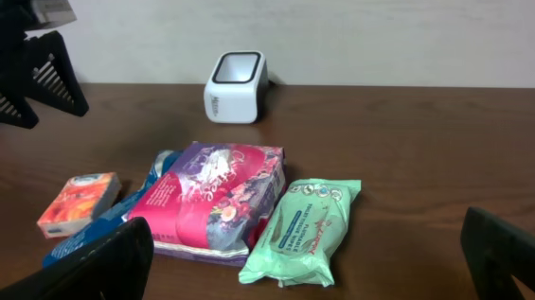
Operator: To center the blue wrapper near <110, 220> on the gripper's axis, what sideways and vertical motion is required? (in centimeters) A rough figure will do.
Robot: left: 18 centimeters / down: 13 centimeters
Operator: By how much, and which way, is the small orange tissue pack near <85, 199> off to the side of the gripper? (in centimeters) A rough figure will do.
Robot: left: 23 centimeters
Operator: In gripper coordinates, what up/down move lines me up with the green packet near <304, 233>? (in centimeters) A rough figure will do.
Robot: down: 12 centimeters
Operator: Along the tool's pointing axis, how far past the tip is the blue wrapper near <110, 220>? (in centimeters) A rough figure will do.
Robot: about 16 centimeters
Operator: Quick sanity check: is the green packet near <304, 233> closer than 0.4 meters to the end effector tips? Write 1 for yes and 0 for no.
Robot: 1
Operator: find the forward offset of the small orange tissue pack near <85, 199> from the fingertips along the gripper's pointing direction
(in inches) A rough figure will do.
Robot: about 8 inches
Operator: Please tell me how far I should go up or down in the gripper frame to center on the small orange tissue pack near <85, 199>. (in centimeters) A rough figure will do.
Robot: down: 13 centimeters
